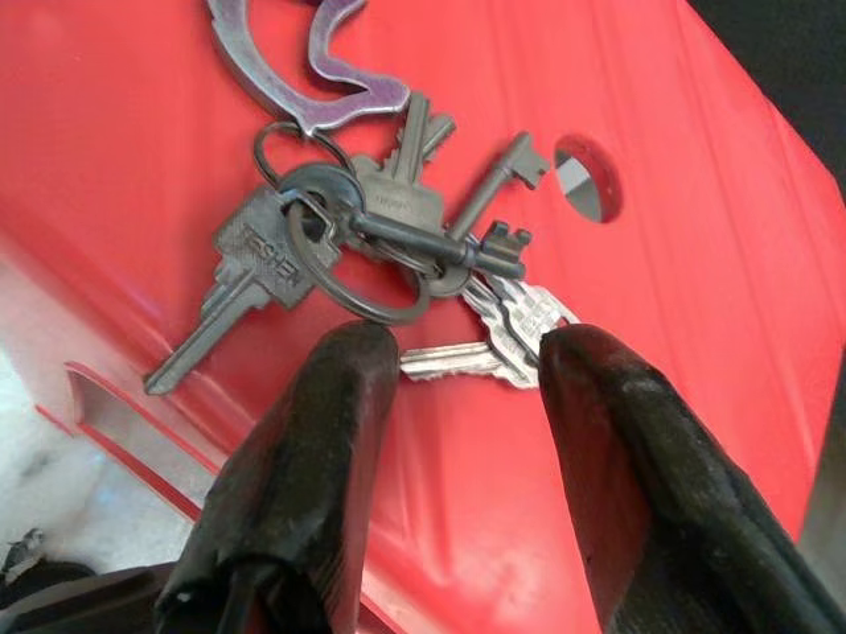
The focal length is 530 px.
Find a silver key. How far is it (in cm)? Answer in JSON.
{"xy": [259, 271], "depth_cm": 10.4}
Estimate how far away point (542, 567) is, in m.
0.12
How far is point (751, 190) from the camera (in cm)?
20.9
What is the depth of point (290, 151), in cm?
12.4
